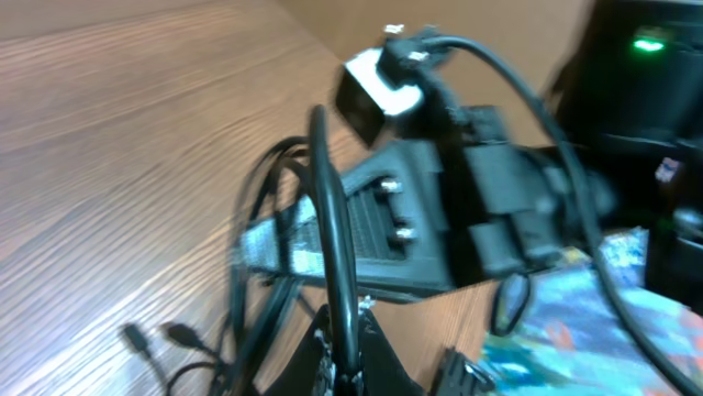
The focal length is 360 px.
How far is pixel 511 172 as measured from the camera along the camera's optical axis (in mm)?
132

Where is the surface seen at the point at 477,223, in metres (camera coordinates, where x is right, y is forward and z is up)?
(0.045, 0.129, -0.009)

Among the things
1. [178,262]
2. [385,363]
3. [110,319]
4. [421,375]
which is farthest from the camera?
[421,375]

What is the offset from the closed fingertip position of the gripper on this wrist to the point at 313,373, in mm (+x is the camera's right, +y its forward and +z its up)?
(-6, -35, 4)

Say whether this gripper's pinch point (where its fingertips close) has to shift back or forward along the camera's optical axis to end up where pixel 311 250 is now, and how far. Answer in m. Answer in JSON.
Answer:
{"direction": "forward", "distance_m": 0.044}

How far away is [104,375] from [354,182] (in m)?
0.355

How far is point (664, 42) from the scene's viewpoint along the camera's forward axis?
0.453 ft

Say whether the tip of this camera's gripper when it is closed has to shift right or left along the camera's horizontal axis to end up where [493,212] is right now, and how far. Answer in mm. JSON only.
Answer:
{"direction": "right", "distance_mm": 50}

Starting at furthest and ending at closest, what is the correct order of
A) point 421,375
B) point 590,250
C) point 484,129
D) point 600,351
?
1. point 600,351
2. point 421,375
3. point 590,250
4. point 484,129

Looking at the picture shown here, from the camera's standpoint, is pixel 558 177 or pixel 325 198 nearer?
pixel 325 198

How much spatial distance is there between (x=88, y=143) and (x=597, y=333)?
3.626 feet

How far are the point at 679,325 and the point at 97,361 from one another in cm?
105.1

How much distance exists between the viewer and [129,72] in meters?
0.532

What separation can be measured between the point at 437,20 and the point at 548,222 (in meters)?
0.653

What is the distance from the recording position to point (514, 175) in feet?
0.432

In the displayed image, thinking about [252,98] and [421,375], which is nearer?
[421,375]

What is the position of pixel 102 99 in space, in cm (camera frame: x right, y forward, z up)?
(-34.6, 48.9, 13.7)

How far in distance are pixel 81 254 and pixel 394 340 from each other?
40.2 cm

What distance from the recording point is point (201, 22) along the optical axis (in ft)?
2.183

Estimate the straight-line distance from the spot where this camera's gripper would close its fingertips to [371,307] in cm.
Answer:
44.3

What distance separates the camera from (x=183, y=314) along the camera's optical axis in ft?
1.312

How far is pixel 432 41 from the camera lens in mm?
180

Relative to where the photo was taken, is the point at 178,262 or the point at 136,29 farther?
the point at 136,29

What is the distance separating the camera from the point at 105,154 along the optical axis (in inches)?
17.79

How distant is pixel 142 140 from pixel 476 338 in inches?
23.13

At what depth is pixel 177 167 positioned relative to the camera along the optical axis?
49.0cm

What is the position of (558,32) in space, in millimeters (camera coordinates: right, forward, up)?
(342, 588, 275)
